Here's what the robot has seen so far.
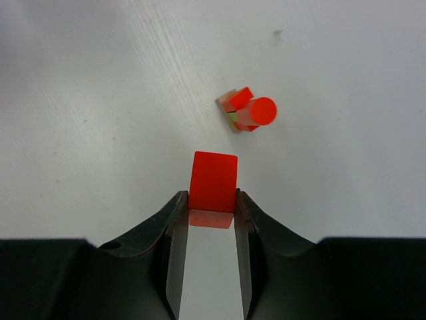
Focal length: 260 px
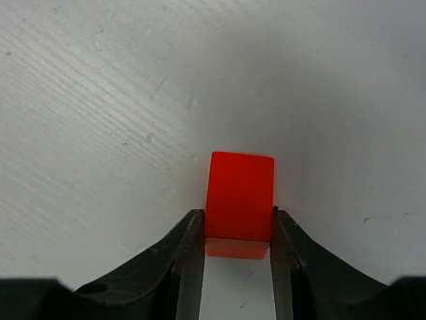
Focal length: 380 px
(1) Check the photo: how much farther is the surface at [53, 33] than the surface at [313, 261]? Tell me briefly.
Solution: I'd say 50 millimeters.
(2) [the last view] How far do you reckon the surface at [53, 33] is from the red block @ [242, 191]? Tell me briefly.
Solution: It comes to 89 millimeters.
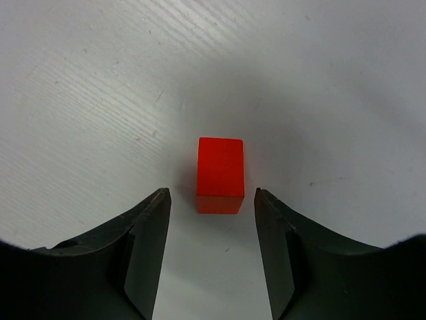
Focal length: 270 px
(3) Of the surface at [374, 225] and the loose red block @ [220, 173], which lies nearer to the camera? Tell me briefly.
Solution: The loose red block @ [220, 173], by the look of it.
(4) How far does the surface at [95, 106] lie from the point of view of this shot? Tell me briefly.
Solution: That's 148 millimeters.
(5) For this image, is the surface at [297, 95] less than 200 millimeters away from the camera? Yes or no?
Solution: yes
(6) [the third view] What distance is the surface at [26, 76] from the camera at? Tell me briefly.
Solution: Roughly 143 millimeters.
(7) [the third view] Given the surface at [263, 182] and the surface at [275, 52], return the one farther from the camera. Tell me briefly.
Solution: The surface at [263, 182] is farther.
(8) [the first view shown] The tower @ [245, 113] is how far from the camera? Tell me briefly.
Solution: It's about 242 millimeters away.
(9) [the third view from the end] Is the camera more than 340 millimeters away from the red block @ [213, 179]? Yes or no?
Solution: no
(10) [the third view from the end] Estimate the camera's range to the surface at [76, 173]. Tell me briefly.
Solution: 328 millimeters or so.
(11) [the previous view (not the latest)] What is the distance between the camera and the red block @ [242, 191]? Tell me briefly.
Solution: It's roughly 138 millimeters from the lens.
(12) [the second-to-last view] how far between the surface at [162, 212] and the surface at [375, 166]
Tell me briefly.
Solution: It's about 90 millimeters.
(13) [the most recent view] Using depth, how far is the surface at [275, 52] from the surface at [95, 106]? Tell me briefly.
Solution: Around 101 millimeters.
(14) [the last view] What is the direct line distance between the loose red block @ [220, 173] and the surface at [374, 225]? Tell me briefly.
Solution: About 108 millimeters apart.
